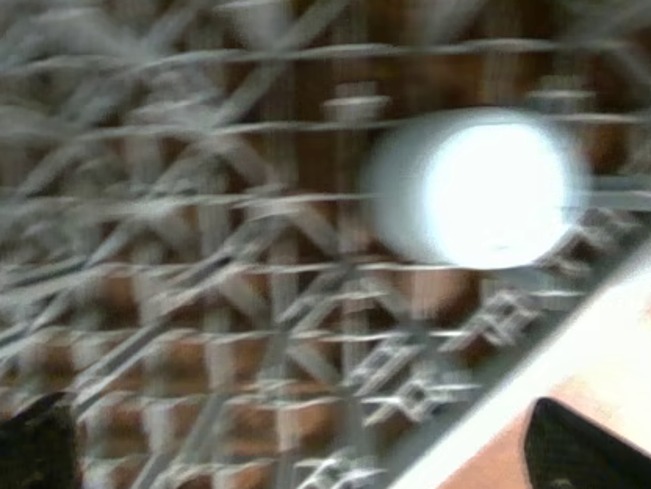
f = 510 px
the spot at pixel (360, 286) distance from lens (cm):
27.9
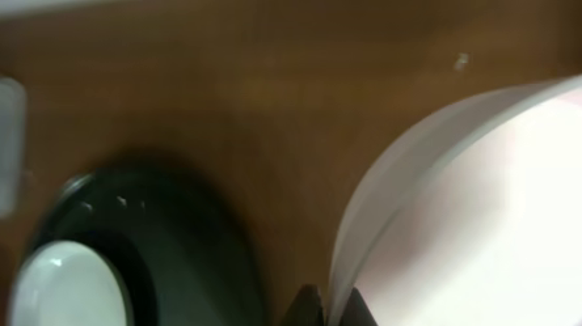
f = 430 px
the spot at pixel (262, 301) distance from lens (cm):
40.2
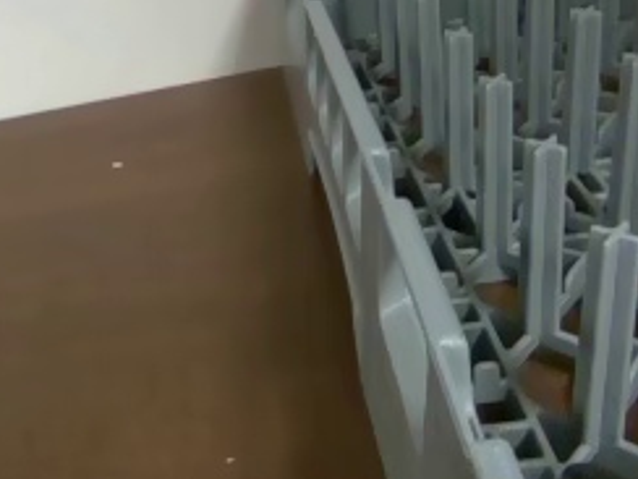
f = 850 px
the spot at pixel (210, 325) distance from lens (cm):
38.4
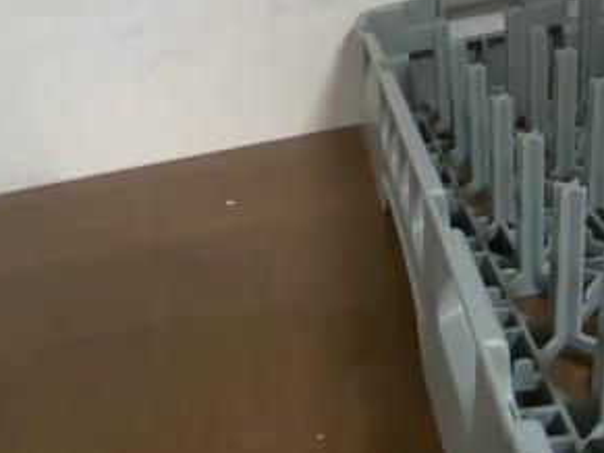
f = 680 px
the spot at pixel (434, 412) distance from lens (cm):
31.4
